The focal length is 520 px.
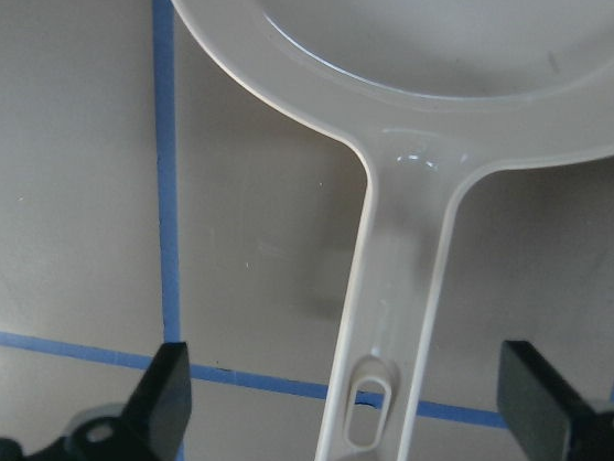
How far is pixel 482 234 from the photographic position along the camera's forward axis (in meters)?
0.24

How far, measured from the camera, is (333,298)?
0.26m

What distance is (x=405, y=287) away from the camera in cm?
22.0

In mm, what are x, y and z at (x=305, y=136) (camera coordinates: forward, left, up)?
(237, 1, 43)

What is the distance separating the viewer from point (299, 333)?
27.4 centimetres

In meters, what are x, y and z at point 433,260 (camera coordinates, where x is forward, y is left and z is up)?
(0.218, -0.053, -0.013)

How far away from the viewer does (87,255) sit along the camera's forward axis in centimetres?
27.7

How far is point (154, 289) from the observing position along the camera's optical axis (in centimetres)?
27.8

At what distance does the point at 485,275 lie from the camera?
9.75 inches

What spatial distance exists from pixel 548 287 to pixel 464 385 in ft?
0.22

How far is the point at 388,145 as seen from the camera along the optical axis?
0.679ft

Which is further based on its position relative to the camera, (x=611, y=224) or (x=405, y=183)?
(x=611, y=224)

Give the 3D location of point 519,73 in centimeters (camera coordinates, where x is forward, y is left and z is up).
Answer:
(21.3, -8.8, 6.5)

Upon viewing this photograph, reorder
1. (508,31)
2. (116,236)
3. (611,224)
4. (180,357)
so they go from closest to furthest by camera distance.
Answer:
(180,357) < (508,31) < (611,224) < (116,236)

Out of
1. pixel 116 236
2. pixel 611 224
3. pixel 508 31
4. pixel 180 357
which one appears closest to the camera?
pixel 180 357

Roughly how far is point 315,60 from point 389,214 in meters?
0.07

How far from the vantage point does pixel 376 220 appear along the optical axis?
0.21m

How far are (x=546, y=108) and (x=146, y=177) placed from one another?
0.18 metres

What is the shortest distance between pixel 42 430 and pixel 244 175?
0.22 metres

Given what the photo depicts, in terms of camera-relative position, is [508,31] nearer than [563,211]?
Yes

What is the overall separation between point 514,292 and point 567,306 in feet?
0.08

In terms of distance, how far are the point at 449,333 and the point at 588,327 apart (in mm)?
65
